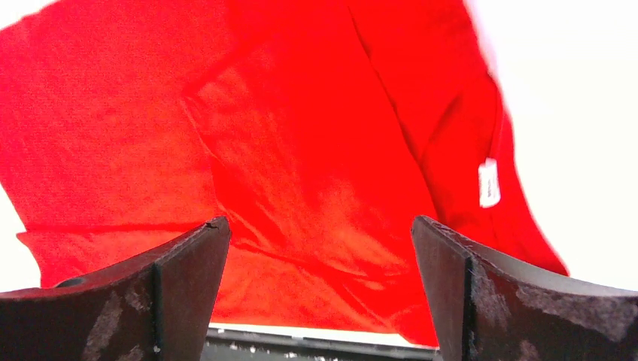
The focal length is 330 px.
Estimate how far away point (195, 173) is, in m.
0.301
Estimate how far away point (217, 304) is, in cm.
35.6
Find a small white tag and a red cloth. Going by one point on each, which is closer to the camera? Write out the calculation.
Small white tag: at (488, 172), depth ≈ 22.0 cm
Red cloth: at (302, 116), depth ≈ 24.8 cm
Compare the depths: 22.0 < 24.8
Closer to the camera: small white tag
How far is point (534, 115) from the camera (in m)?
0.200
